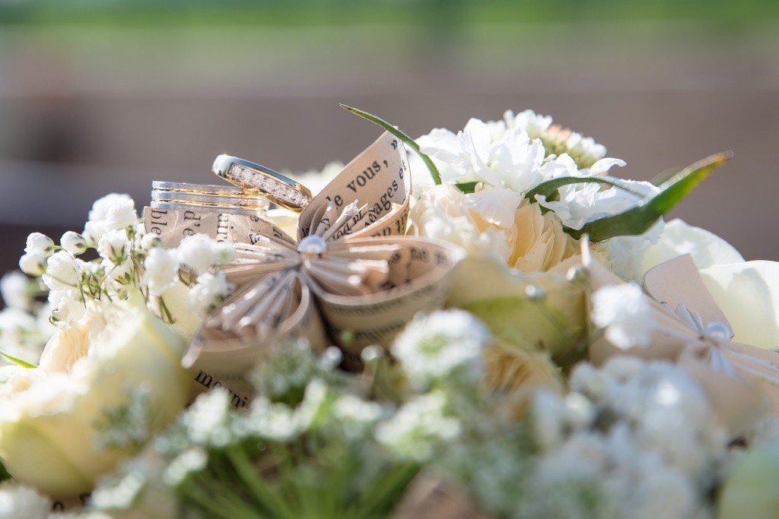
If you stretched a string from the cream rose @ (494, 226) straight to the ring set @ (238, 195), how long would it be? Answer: About 4.6 cm.
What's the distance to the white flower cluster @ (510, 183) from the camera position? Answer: The white flower cluster @ (510, 183) sits about 21.6 cm away.
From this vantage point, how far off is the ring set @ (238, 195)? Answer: The ring set @ (238, 195) sits about 21.9 cm away.
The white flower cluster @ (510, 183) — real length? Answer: It comes to about 4.5 cm.
